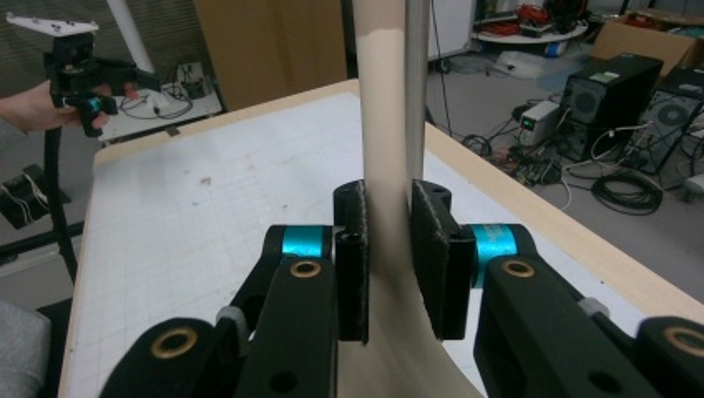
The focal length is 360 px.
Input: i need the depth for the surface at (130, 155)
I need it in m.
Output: 0.659
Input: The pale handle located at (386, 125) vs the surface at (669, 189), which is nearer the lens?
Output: pale handle located at (386, 125)
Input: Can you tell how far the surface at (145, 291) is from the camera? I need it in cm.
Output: 40.8
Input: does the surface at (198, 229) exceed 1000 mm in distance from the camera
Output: no
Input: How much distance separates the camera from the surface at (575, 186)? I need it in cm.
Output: 147.5
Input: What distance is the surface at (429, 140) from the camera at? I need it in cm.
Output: 61.5
